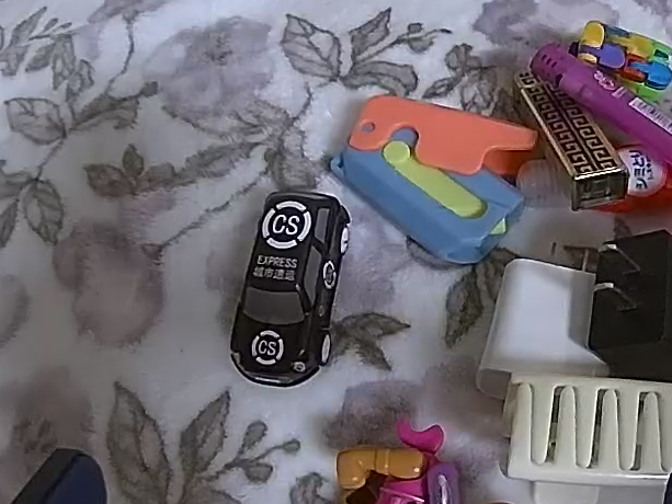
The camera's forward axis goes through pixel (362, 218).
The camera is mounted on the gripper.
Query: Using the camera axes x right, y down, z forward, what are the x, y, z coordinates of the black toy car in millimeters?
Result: (-34, 23, 225)
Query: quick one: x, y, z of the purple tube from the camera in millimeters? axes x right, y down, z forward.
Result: (80, -61, 235)
